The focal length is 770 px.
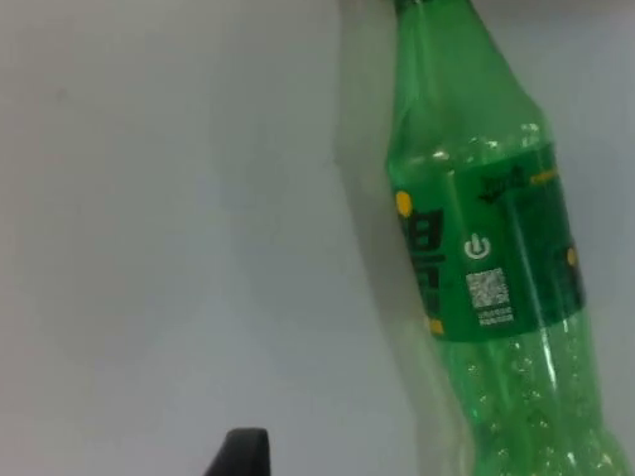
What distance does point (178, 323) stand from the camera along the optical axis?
0.920 ft

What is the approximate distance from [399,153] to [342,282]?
0.184 feet

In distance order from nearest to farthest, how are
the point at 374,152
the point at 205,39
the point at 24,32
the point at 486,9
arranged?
the point at 24,32 < the point at 205,39 < the point at 374,152 < the point at 486,9

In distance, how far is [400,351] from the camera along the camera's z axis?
0.317m

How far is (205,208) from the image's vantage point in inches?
11.26

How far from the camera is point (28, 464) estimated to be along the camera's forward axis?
258mm

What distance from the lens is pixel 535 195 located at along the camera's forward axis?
27.1cm

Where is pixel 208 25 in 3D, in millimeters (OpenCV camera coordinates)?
(-40, -78, 289)

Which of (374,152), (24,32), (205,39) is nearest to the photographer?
(24,32)

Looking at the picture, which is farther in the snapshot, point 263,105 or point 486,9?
point 486,9

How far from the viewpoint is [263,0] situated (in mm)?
298

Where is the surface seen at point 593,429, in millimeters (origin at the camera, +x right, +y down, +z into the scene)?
(105, 73, 297)

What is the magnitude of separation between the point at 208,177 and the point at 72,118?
2.04 inches

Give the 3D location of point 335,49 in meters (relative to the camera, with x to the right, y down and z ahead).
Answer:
(0.007, -0.074, 0.310)

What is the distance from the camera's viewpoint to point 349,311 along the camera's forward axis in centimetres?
30.8

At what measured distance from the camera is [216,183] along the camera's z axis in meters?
0.288

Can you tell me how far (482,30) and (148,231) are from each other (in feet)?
0.471

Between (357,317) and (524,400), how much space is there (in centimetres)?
7.0

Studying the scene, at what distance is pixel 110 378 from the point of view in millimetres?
270

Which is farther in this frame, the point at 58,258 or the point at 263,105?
the point at 263,105

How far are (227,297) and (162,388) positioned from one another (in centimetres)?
4.1

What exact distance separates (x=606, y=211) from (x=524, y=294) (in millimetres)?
111

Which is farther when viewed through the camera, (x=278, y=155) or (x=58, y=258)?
(x=278, y=155)
